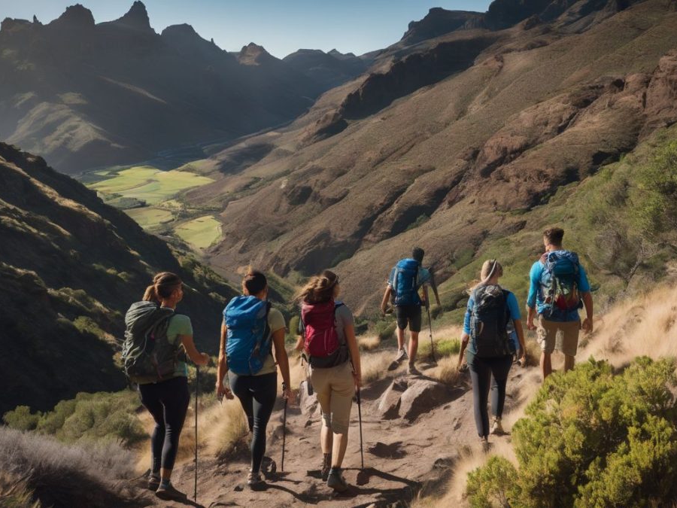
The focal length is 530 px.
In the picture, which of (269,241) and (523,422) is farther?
(269,241)

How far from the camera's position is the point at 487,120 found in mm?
70120

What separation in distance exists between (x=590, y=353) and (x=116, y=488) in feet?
20.2

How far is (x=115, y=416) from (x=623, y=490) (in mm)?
9816

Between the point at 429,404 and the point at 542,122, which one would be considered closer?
the point at 429,404

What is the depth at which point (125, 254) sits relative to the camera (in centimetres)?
4116

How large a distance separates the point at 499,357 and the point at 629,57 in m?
71.0

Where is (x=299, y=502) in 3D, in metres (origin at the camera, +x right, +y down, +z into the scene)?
(-0.38, 2.49, 5.31)

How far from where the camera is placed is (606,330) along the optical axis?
7961 mm

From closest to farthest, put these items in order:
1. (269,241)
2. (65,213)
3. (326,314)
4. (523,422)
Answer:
1. (523,422)
2. (326,314)
3. (65,213)
4. (269,241)

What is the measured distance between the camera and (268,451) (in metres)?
7.23

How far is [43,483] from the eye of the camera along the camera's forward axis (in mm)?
4905

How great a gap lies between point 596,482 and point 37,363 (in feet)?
70.9

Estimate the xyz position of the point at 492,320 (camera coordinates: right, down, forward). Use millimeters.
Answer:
(1529, 664, 5198)

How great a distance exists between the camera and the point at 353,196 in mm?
72093

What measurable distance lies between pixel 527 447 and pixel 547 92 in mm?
73507

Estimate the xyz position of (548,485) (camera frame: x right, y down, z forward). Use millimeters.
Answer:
(1441, 1581, 3573)

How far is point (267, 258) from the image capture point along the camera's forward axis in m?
73.7

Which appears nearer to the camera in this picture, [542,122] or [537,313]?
[537,313]

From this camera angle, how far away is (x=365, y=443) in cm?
675

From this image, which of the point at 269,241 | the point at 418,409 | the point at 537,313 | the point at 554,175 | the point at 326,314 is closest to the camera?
the point at 326,314

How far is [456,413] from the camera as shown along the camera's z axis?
282 inches

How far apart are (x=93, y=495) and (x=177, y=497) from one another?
0.78 m
